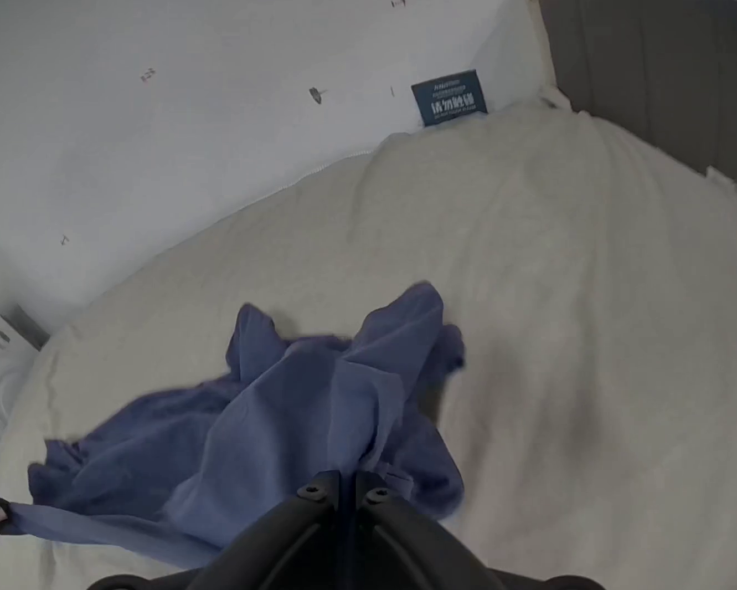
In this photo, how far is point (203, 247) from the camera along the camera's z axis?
652mm

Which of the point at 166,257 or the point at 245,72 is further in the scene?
the point at 166,257

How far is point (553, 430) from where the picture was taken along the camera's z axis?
16.8cm

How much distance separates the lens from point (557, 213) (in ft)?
0.985

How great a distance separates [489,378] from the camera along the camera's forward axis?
0.691 feet

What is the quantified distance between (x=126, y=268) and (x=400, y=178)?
927mm

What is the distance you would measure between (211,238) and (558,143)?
28.70 inches

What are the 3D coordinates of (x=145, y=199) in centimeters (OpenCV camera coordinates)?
(-63.0, -30.0, 73.6)

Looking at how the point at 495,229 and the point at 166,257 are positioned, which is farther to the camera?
the point at 166,257

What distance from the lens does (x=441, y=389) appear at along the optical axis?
0.714 ft

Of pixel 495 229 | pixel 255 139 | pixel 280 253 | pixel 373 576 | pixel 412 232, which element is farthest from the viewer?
pixel 255 139

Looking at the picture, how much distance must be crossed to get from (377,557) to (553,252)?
0.288 meters

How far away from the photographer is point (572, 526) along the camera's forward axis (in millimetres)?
124

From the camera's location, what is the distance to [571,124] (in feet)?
1.527

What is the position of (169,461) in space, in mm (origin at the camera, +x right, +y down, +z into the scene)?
(-182, 148, 221)

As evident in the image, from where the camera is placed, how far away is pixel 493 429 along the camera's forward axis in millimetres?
184

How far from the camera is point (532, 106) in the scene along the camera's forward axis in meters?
0.620

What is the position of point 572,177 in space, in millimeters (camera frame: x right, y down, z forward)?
(261, -158, 337)

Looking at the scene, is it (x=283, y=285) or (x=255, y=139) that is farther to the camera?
(x=255, y=139)

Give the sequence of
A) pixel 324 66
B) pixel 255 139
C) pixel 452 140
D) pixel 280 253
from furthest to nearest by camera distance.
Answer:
pixel 255 139
pixel 324 66
pixel 452 140
pixel 280 253

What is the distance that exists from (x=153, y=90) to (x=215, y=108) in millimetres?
183

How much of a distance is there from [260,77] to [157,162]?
35.4cm

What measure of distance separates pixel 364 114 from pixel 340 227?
0.456 meters
